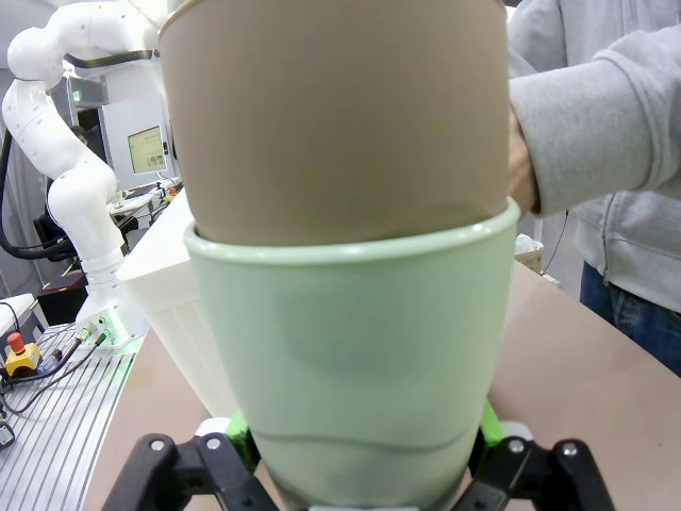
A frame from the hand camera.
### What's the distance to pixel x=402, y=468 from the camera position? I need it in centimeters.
From the viewpoint of this photo, pixel x=402, y=468 is 8.0 cm away.

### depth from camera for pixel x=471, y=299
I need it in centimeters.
Pixel x=471, y=299 is at a depth of 6.7 cm.

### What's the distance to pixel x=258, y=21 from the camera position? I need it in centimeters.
Pixel x=258, y=21 is at a depth of 4.8 cm.

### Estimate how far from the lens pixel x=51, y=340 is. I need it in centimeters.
Looking through the camera, pixel x=51, y=340 is about 80.1 cm away.

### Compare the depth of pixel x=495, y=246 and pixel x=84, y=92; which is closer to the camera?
Comparing how far pixel x=495, y=246 and pixel x=84, y=92 are from the camera, the nearer is pixel x=495, y=246.

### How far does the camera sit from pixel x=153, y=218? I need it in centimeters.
From the viewpoint of this photo, pixel x=153, y=218 is 220.4 cm away.

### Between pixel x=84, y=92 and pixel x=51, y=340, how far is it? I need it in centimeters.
The estimated distance from pixel x=84, y=92 to pixel x=51, y=340 is 475.8 cm.

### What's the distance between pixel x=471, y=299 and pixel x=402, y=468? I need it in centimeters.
The actual distance between pixel x=471, y=299 and pixel x=402, y=468 is close to 4.5 cm.

